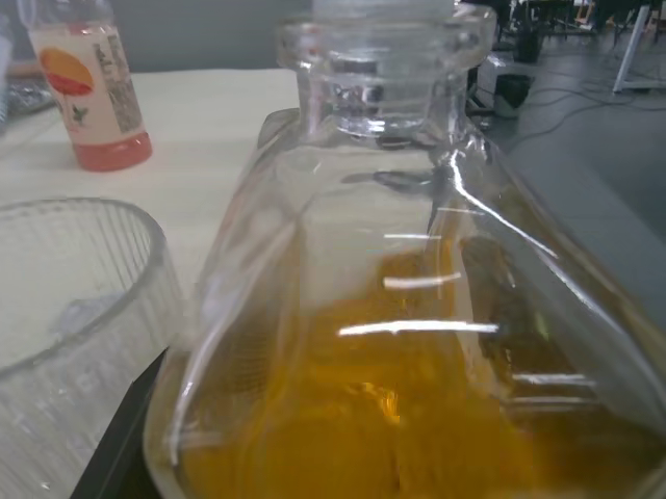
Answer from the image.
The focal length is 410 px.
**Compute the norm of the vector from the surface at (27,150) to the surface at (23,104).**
11 centimetres

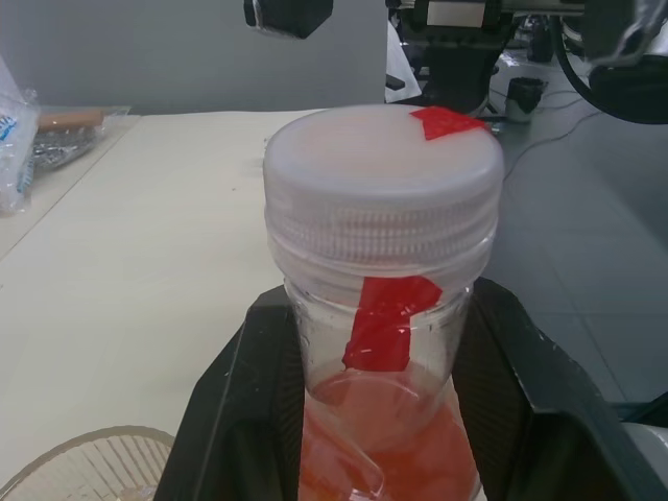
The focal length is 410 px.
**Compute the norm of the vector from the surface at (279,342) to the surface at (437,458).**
5 centimetres

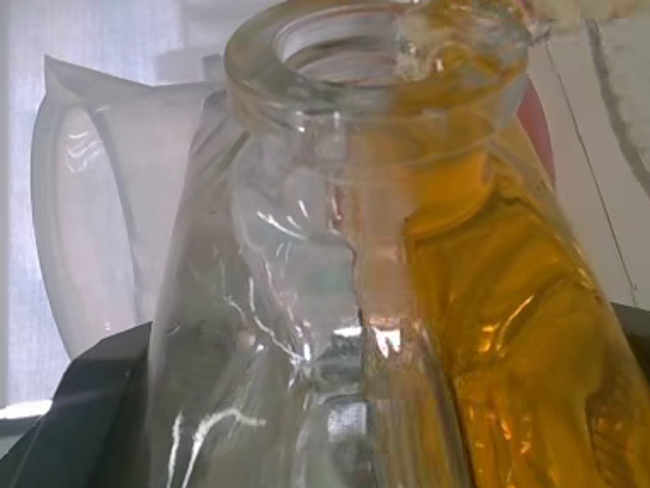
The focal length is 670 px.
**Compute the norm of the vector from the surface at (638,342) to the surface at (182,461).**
5 centimetres

